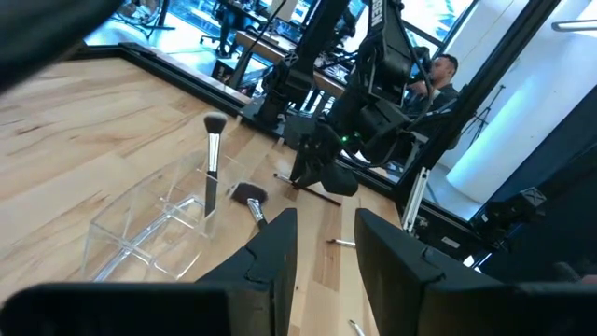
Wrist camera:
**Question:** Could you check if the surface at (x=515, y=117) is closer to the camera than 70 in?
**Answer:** nope

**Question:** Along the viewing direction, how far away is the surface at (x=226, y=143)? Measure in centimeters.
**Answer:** 57.9 cm

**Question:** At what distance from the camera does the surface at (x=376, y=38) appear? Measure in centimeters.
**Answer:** 42.4 cm

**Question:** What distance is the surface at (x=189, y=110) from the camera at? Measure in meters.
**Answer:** 0.624 m

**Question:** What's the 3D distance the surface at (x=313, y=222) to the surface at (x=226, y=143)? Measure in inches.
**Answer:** 9.1 in

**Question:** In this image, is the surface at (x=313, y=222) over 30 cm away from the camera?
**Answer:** yep

